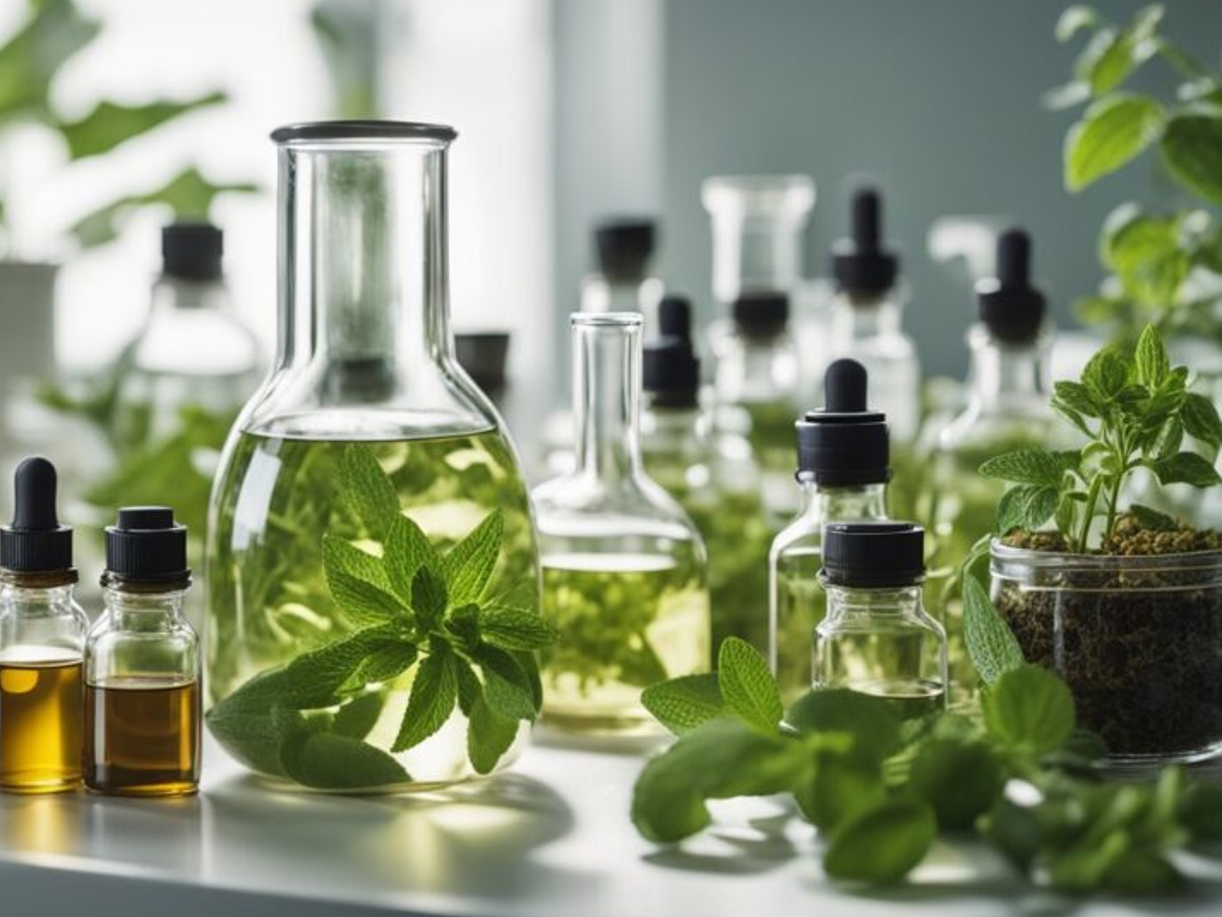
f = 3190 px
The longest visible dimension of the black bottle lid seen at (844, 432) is 4 cm.
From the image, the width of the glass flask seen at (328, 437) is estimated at 8 cm.
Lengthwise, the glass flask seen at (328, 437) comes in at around 19 cm.
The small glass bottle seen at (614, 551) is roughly 5 cm across.
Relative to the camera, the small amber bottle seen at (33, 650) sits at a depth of 88 cm.
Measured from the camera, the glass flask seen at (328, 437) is 90 cm away.
